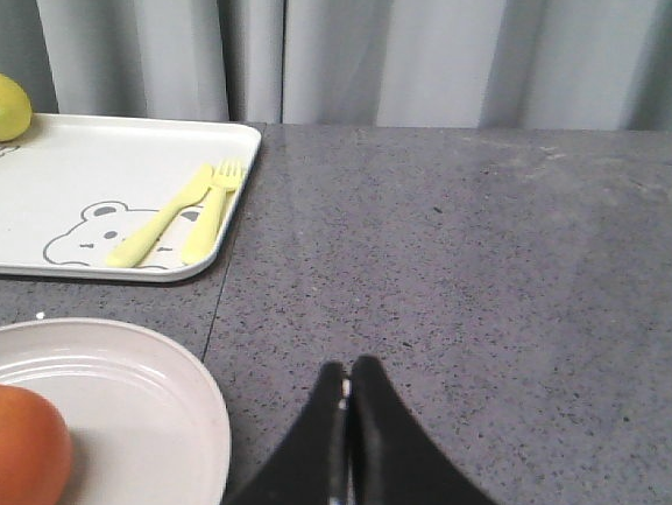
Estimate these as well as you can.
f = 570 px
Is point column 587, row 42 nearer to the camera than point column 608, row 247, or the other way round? Point column 608, row 247.
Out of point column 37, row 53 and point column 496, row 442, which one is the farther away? Point column 37, row 53.
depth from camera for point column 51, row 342 329 millimeters.
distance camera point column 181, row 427 297 millimeters.
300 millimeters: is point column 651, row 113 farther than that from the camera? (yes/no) Yes.
